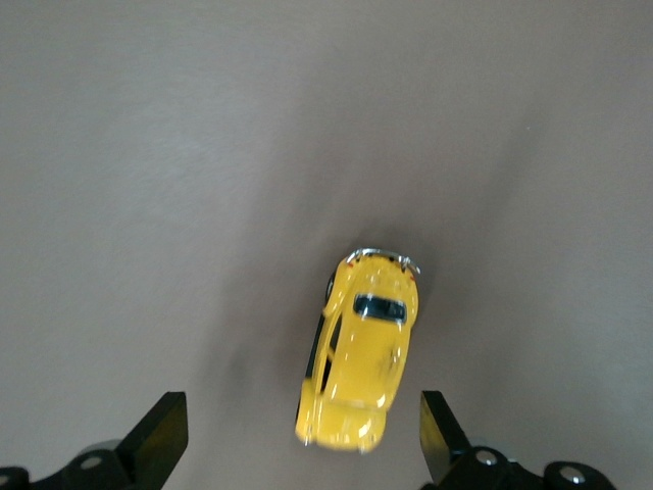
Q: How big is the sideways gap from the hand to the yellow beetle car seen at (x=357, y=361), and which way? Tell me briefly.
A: 0.023 m right.
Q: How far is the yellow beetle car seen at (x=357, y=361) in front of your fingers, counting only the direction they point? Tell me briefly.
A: 0.019 m ahead.
